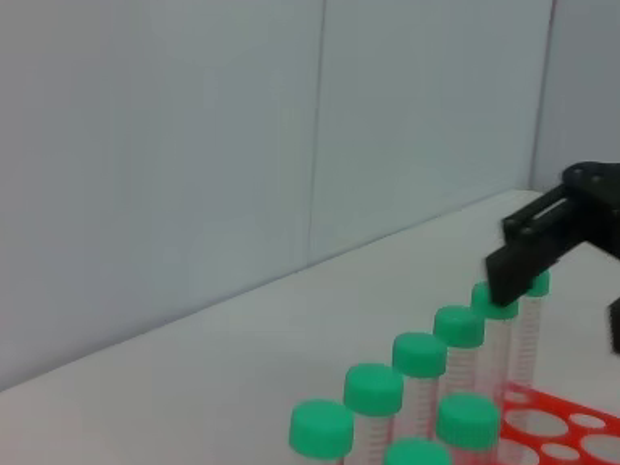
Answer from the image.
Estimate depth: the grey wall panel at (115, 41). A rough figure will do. It's roughly 23 inches from the lens.
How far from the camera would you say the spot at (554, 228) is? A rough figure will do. About 17 inches from the camera.
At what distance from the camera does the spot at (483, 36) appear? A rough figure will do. The depth is 36 inches.
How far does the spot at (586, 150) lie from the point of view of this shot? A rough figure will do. About 40 inches from the camera.
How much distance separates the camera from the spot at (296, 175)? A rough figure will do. Roughly 29 inches from the viewpoint.
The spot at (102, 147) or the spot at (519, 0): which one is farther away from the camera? It would be the spot at (519, 0).
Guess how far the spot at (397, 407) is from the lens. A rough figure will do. Close to 14 inches.
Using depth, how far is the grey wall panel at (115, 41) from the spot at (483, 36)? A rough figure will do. Best guess: 17 inches.
